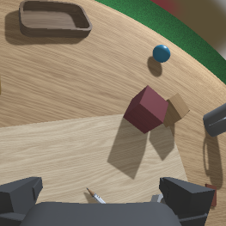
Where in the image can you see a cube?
(146,110)

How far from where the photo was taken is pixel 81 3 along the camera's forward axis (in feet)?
1.654

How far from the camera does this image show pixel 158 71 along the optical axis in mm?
514

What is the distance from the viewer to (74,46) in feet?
1.293

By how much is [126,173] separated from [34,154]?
0.544ft

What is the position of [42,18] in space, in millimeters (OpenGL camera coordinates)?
(-175, 247, -387)

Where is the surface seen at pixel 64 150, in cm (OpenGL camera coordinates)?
(-7.8, -6.0, -27.5)

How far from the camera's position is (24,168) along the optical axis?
0.230 metres

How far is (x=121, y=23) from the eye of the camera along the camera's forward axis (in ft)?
1.807

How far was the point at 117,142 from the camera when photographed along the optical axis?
33.1 cm

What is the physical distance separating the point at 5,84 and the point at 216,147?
61.0cm

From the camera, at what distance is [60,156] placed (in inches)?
10.48

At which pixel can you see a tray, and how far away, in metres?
(53, 17), 0.406 metres

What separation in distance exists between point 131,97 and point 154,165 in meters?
0.159

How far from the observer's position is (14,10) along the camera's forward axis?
360mm
